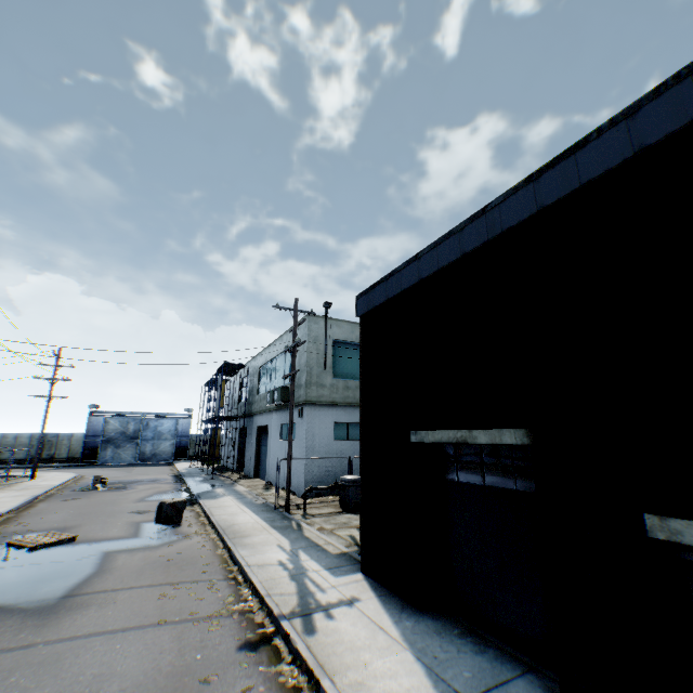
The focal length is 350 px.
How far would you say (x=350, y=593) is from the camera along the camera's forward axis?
720 centimetres

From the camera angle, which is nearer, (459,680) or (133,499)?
(459,680)

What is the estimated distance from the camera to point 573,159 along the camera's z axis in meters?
3.50

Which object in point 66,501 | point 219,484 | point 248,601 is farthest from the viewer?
point 219,484

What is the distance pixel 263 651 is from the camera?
560cm

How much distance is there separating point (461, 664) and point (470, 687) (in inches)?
18.5

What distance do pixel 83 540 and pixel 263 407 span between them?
14952mm

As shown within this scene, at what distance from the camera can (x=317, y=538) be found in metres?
11.1

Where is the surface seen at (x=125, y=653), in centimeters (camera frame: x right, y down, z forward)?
(-353, 490, 553)

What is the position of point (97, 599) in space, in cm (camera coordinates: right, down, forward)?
(-528, 537, 736)

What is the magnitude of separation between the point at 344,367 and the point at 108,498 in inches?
588

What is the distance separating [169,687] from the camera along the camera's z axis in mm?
4797

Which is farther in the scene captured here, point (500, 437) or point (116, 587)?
point (116, 587)

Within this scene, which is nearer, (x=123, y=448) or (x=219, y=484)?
(x=219, y=484)

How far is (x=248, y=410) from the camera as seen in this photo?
3034 centimetres

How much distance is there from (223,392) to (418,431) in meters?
23.8

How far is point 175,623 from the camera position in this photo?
643cm

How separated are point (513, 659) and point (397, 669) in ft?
5.73

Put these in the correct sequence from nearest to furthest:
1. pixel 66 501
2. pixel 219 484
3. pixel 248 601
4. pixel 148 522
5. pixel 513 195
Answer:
pixel 513 195 → pixel 248 601 → pixel 148 522 → pixel 66 501 → pixel 219 484

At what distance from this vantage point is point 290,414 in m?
16.2

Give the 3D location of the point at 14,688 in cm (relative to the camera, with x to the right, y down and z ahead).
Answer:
(-456, 470, 477)

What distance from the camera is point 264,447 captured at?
1033 inches

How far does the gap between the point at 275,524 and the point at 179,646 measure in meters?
7.30
